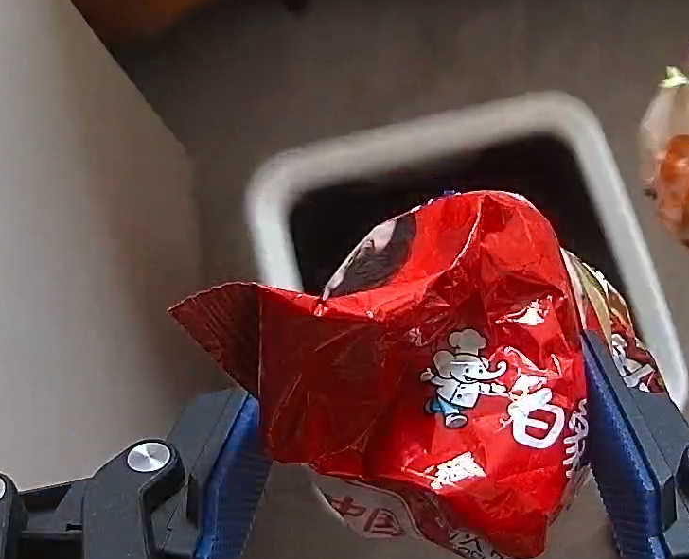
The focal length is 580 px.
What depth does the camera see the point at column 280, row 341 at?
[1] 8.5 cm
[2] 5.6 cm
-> [1]
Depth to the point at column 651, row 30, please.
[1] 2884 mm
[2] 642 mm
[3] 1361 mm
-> [2]
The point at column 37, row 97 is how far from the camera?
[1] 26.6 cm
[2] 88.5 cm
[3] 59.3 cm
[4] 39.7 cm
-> [1]
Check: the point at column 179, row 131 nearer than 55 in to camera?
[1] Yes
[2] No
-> [1]
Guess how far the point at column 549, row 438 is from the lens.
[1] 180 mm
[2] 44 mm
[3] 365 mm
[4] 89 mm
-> [4]
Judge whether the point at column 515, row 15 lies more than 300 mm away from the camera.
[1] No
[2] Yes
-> [2]
